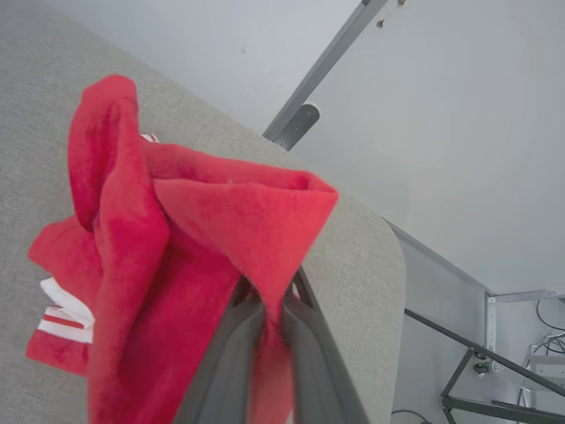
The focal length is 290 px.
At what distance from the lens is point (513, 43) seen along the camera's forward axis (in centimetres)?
41.5

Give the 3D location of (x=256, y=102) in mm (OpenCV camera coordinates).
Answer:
(-48, -195, 533)

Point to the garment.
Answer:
[146, 248]

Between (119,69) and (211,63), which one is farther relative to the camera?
(211,63)

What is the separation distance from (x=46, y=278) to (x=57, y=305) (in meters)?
0.023

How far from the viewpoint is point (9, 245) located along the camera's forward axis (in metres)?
0.198

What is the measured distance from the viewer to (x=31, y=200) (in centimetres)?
21.6

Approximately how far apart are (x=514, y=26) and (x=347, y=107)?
0.252m

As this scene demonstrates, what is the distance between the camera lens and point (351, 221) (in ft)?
1.271

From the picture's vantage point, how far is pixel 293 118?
1.784 feet

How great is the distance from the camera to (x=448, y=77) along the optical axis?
1.548ft

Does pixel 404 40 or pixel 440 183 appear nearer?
pixel 404 40

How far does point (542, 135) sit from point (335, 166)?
368 millimetres

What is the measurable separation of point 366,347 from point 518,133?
46.6cm

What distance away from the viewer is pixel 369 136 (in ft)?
1.965

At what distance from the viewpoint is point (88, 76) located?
0.291 m

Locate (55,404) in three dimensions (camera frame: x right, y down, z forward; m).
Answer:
(-0.156, 0.132, 0.177)

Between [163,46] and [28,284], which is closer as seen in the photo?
[28,284]
